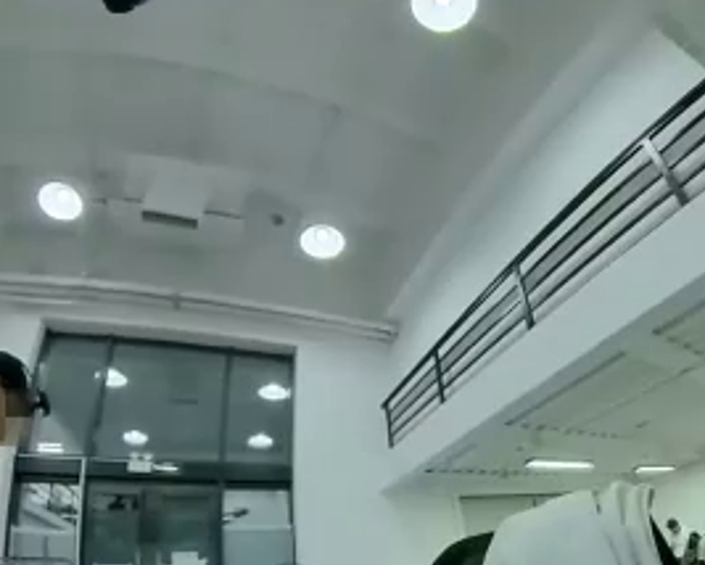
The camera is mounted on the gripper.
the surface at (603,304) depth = 7 ft.
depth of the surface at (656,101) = 9 ft.
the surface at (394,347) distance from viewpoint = 19 ft.
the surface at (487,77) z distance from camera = 13 ft.
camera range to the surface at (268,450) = 16 ft.
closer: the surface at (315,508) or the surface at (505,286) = The surface at (505,286).
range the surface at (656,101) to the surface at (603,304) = 6 ft.
